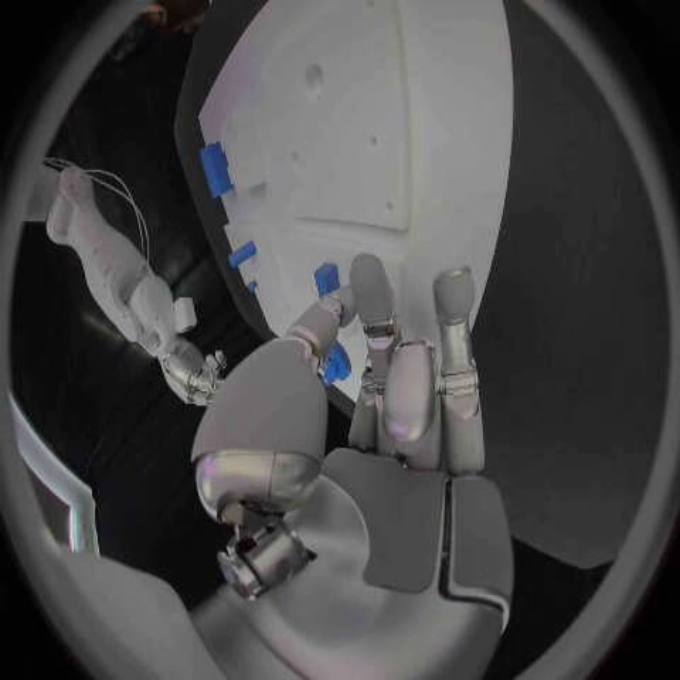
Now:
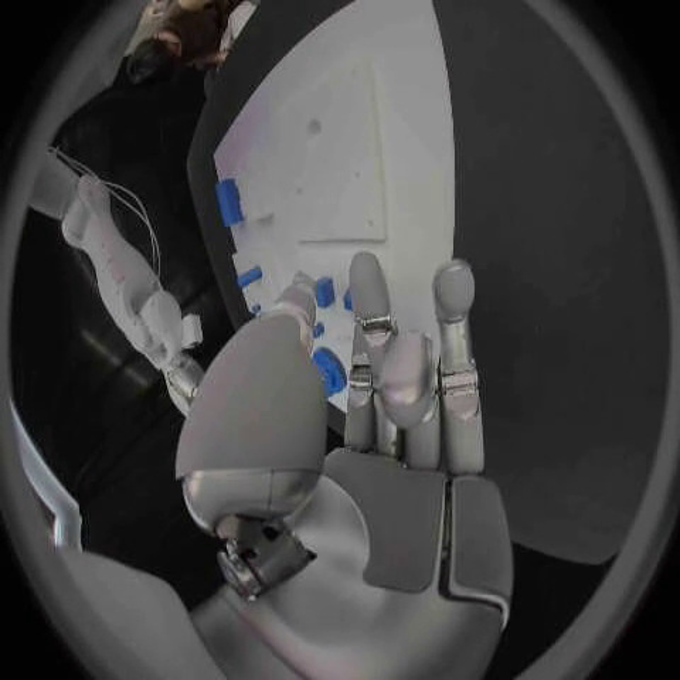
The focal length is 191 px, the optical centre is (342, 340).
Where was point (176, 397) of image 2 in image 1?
[173, 383]
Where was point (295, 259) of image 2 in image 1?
[293, 237]
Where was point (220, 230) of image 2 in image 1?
[209, 200]
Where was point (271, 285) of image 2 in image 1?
[268, 263]
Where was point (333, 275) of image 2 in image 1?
[338, 261]
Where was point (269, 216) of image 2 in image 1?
[262, 185]
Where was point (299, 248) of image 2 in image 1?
[298, 225]
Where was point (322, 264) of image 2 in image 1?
[325, 246]
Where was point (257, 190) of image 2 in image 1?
[246, 156]
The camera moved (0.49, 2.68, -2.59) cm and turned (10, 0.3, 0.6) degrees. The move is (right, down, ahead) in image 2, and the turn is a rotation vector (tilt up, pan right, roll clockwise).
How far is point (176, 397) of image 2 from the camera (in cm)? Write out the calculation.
In image 1: (173, 383)
Lens distortion: too large to triangulate
Depth by eye ≈ 26.1 cm
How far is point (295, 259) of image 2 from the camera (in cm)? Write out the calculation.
In image 1: (293, 237)
Lens distortion: too large to triangulate
Depth by eye ≈ 21.8 cm
